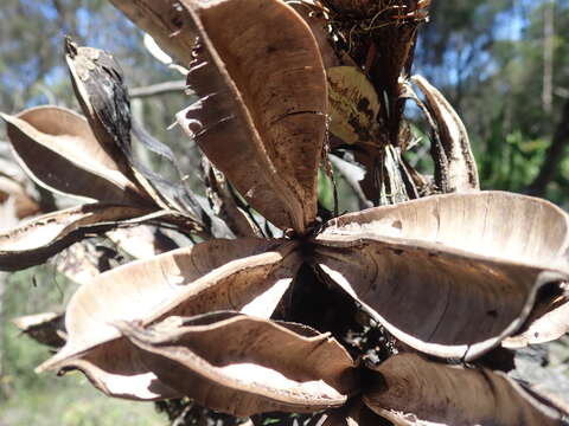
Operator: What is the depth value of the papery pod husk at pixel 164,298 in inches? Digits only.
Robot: 8.2
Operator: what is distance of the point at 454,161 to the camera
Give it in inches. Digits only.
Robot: 9.7
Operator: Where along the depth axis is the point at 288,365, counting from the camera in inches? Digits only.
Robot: 8.0
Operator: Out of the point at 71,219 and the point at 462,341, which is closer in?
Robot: point at 462,341
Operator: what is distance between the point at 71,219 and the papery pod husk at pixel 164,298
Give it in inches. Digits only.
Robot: 2.7
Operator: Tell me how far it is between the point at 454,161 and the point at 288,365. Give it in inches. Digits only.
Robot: 3.2
